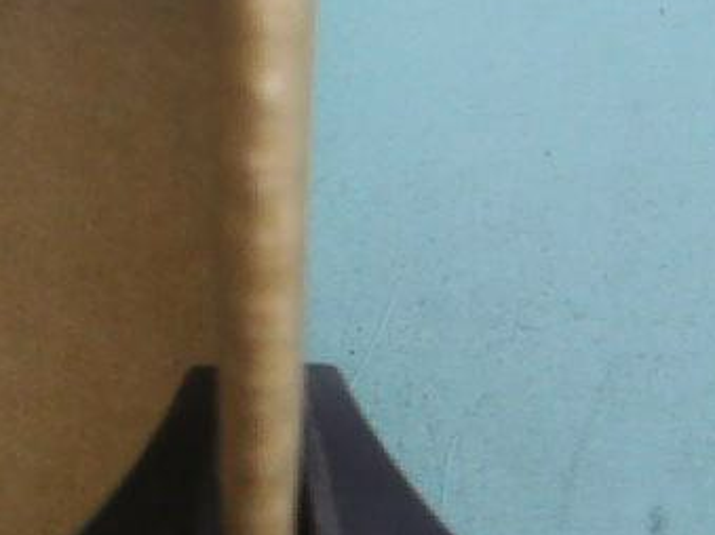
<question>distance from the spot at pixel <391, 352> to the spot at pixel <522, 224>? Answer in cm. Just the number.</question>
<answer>7.6</answer>
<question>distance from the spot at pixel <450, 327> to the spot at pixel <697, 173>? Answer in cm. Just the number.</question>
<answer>12.2</answer>
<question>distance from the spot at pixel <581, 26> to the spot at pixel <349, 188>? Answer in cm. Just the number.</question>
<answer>13.0</answer>
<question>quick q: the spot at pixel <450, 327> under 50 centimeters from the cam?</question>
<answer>yes</answer>
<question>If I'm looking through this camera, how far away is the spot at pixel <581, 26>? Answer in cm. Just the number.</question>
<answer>46.7</answer>
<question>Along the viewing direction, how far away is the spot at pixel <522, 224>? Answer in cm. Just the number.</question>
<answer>43.1</answer>
